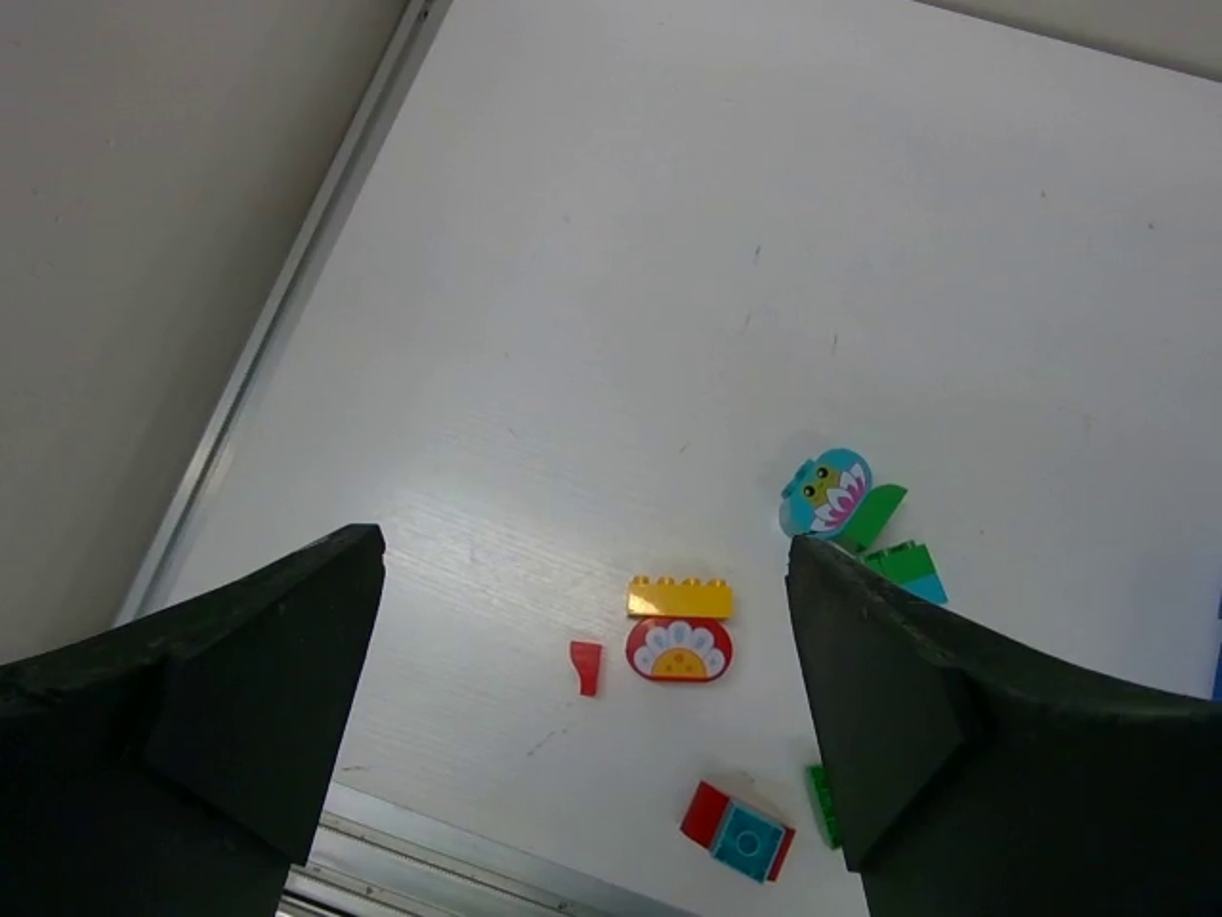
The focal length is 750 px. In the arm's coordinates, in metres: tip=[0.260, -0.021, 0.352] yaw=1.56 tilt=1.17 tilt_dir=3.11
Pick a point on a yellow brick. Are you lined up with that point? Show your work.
Yellow brick: pixel (663, 597)
Spot straight below the gripper: (585, 641)
Gap right in the image: about 0.047 m
Gap up in the image: about 0.026 m
Image right, in the arm's axes = (cos(yaw), sin(yaw)) = (cos(1.56), sin(1.56)) = (0.011, 1.000)
Image up, in the arm's axes = (-sin(yaw), cos(yaw)) = (-1.000, 0.011)
Move = gap right * image right + gap up * image up = 0.047 * (0.011, 1.000) + 0.026 * (-1.000, 0.011) = (-0.025, 0.047) m
Goal = tip + move = (0.260, -0.021) + (-0.025, 0.047) = (0.235, 0.026) m
Distance to move = sqrt((-0.025)^2 + 0.047^2) = 0.053 m
Lined up (within 0.02 m)? 0.053 >= 0.02, so no
